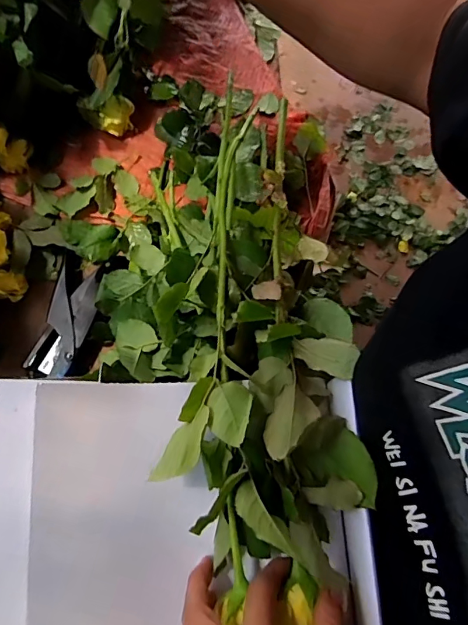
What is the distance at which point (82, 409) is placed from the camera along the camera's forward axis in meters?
0.310

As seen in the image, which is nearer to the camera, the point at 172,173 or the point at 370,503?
the point at 370,503

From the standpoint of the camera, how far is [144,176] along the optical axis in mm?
586

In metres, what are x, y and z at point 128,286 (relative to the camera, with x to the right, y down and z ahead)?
(-0.098, -0.024, 0.428)

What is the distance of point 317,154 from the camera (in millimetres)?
572

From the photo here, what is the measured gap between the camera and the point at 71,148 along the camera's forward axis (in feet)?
1.935

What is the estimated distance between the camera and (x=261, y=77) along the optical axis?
61.0cm

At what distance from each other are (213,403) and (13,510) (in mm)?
141

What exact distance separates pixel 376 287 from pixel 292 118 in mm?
961

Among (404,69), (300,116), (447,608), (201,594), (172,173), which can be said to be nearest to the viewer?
(447,608)

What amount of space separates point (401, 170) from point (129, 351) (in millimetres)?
1478

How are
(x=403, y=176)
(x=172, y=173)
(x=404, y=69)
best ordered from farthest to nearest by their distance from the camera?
(x=403, y=176)
(x=172, y=173)
(x=404, y=69)

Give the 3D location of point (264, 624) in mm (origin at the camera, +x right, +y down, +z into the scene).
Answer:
(17, 172, 255)

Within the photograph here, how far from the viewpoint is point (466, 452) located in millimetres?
242

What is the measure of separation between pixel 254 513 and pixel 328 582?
0.210ft

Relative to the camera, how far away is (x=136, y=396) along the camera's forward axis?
1.077 ft

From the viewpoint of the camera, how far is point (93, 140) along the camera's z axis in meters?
0.595

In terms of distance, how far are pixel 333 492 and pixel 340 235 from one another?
1.287 m

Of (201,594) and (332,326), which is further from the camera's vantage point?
(332,326)

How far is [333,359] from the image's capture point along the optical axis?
0.336 meters

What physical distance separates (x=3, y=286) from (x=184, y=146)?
268 mm

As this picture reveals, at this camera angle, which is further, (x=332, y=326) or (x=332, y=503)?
(x=332, y=326)

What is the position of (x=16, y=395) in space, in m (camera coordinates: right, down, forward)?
(-0.141, 0.054, 0.299)
